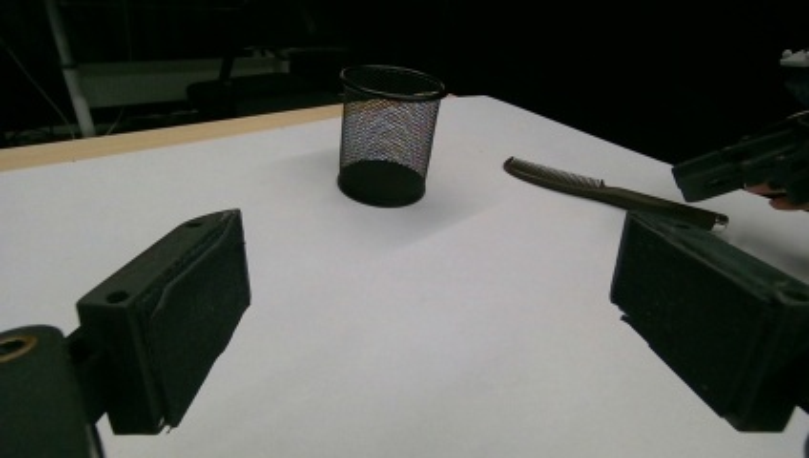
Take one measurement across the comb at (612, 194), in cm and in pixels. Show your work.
Real span: about 22.3 cm
Edge pixels: (504, 165), (724, 225)
Apparent span = sqrt((724 - 504)^2 + (225 - 165)^2) = 228 px
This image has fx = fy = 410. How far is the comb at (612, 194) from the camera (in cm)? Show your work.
Distance from the camera = focal length * real span / apparent span = 410 * 22.3 / 228 = 40.1 cm
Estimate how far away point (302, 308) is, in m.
0.249
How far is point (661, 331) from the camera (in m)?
0.087
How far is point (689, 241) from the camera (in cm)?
8.3
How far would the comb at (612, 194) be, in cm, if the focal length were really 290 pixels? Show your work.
Distance from the camera = focal length * real span / apparent span = 290 * 22.3 / 228 = 28.4 cm
